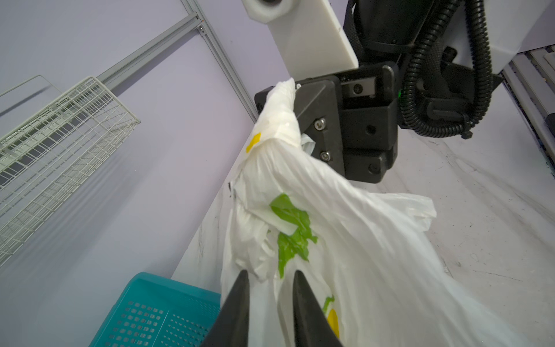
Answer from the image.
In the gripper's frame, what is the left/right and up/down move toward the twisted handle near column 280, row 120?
That's 0 centimeters to the right and 7 centimeters up.
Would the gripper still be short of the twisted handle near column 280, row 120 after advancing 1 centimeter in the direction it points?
Yes
